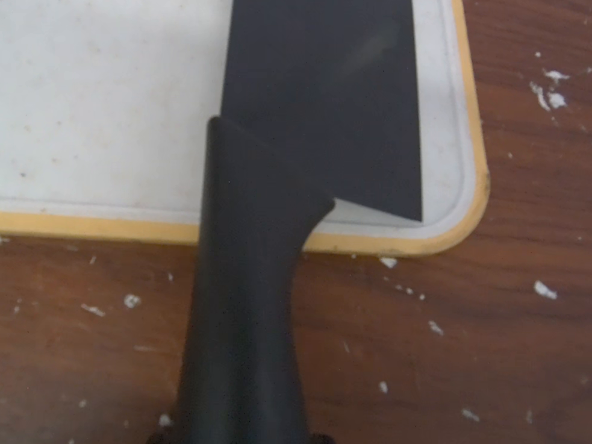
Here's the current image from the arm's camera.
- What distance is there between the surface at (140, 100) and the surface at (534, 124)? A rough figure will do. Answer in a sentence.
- It's about 14 centimetres.
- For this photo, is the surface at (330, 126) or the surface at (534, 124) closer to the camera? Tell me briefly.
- the surface at (330, 126)
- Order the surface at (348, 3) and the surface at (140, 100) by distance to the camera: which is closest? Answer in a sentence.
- The nearer one is the surface at (140, 100).
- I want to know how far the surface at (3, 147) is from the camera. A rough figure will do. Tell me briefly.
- Somewhere near 10 centimetres.
